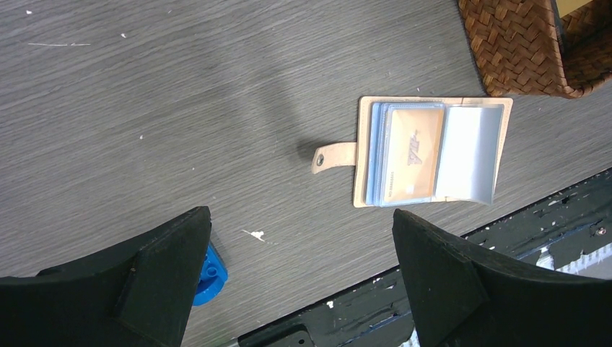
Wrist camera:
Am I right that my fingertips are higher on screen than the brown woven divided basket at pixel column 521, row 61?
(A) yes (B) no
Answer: B
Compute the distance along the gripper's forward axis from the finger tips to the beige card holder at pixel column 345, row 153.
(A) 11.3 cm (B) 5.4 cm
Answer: A
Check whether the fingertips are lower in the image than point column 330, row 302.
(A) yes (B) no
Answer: B
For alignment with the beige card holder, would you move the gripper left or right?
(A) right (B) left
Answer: A
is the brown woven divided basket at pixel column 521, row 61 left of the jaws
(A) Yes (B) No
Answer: B
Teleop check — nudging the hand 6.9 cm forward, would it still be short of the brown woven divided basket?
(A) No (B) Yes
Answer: B
